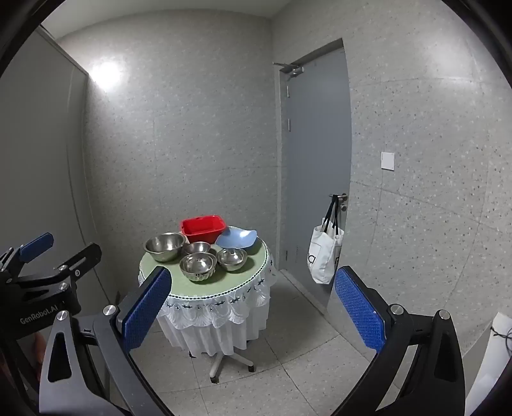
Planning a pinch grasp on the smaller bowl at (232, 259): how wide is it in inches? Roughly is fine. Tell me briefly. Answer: 5 in or so.
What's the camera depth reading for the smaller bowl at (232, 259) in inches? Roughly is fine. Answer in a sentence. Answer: The depth is 30 in.
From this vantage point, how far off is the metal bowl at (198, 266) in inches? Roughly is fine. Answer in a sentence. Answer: The metal bowl at (198, 266) sits about 28 in away.
